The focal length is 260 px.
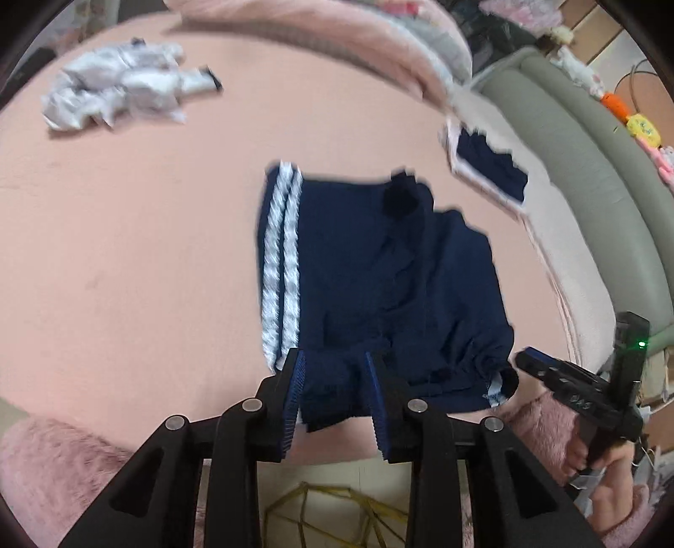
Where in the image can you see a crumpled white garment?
(122,92)

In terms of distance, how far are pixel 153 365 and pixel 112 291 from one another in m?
0.07

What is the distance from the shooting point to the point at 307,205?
0.23 meters

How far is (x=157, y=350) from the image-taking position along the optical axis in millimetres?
144

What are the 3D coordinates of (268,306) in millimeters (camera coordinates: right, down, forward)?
(-48, 15, 186)

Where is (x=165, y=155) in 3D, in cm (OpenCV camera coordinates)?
(-17.4, -13.6, 20.1)

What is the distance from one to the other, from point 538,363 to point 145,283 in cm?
34.0

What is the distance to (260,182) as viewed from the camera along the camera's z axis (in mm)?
232

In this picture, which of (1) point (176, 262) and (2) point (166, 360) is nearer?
(2) point (166, 360)

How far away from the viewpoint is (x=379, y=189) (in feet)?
0.91

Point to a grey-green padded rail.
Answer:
(590, 168)

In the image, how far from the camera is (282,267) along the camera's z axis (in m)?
0.20

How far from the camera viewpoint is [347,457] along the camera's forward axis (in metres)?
0.17

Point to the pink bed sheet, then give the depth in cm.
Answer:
[126,252], 15.5 cm

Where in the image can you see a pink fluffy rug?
(55,463)

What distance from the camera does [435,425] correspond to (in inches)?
2.54

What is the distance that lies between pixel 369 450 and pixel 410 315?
121 mm

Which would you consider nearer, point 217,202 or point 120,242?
point 120,242

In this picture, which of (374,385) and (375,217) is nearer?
(374,385)

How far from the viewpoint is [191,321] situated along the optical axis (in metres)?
0.16

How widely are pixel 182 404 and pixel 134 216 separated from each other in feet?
0.52
